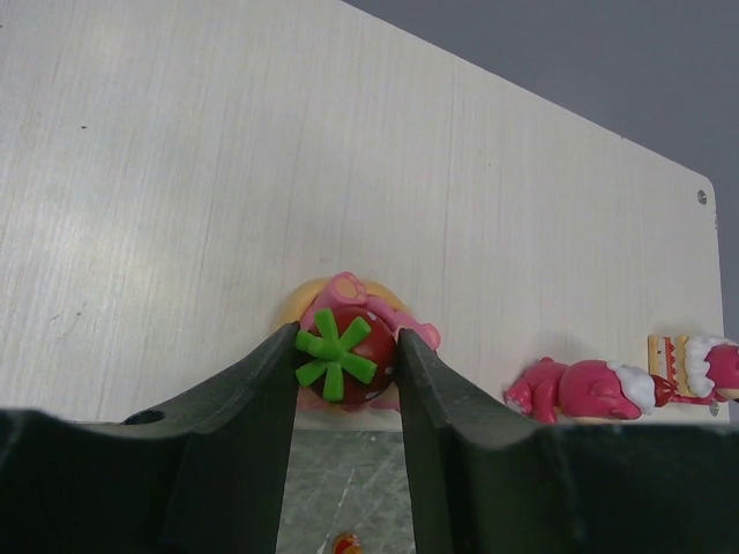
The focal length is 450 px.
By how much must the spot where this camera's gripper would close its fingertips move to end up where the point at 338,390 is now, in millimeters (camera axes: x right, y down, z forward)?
(-2, 14, -20)

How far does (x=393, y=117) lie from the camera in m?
0.221

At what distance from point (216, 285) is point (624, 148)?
11.42 inches

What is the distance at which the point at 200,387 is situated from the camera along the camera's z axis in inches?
3.60

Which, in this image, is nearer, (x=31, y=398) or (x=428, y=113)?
(x=31, y=398)

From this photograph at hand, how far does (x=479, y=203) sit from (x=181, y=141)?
0.148 meters

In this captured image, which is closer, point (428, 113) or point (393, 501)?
point (428, 113)

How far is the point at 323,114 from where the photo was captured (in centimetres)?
20.4

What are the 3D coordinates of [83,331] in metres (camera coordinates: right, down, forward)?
(-0.095, 0.017, 0.149)

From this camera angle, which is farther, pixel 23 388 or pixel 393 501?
pixel 393 501

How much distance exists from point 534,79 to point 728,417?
28.1 cm

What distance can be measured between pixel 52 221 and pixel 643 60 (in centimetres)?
40.0

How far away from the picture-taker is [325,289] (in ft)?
0.527

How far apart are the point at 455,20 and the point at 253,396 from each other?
26.3cm

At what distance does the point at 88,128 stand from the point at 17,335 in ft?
0.243

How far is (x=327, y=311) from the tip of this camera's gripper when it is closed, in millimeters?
17

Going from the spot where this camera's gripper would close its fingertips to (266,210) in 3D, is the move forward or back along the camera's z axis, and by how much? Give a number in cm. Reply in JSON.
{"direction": "forward", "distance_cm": 3.6}

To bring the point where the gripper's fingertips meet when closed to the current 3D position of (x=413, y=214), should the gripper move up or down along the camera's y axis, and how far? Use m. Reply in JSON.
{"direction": "up", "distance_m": 0.050}

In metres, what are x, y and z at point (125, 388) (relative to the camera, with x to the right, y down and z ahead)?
(-0.083, 0.037, 0.153)

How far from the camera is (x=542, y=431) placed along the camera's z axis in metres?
0.038

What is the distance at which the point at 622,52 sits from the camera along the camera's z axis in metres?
0.329

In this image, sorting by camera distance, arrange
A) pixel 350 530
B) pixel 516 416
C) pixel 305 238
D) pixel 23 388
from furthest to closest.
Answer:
1. pixel 350 530
2. pixel 305 238
3. pixel 23 388
4. pixel 516 416

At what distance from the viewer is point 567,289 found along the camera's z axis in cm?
26.4

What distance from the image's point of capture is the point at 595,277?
0.911 feet

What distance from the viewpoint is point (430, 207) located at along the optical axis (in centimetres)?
22.5

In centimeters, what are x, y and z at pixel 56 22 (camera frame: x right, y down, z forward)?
(-11.0, -9.1, 15.8)

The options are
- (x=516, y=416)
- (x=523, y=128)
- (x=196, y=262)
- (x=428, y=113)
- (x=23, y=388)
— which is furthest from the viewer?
(x=523, y=128)
